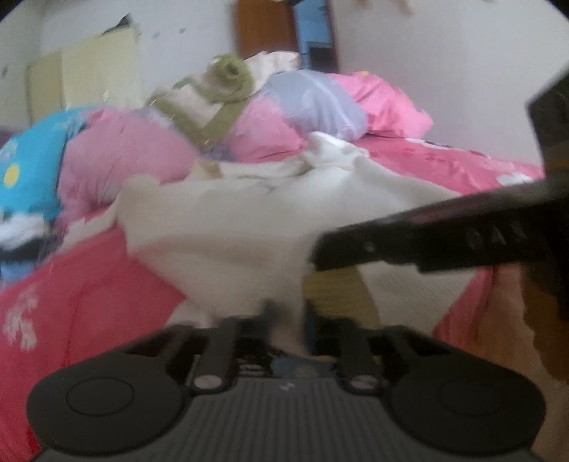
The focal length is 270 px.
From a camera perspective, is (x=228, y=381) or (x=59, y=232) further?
(x=59, y=232)

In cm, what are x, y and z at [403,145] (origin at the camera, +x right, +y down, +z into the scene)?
(39.2, -33.1, 78.3)

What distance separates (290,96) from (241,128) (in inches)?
6.74

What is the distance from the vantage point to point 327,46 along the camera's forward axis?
1.954 meters

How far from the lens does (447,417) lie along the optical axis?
43 mm

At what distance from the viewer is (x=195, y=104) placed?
616mm

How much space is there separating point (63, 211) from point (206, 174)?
1.338ft

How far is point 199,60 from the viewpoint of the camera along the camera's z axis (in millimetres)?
2003

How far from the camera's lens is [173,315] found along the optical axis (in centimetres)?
21.0

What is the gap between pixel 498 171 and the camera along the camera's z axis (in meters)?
0.483

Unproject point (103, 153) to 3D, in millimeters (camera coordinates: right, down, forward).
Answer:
(-455, -226, 517)

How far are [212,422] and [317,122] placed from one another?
820 mm

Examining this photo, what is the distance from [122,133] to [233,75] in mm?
327

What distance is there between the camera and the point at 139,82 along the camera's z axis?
1688 mm

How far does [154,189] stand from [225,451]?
1.485 feet

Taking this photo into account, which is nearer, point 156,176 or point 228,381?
point 228,381

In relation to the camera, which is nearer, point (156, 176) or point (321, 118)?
point (156, 176)

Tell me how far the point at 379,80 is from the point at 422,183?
72.3 centimetres

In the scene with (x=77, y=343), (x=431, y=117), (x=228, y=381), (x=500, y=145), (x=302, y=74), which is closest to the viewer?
(x=228, y=381)

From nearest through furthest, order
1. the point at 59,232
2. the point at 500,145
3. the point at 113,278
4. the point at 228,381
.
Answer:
the point at 228,381 < the point at 113,278 < the point at 59,232 < the point at 500,145

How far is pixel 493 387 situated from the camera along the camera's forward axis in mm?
46

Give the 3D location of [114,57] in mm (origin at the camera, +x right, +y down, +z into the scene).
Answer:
(-1451, -1579, 1465)

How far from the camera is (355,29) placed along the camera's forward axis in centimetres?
151.1
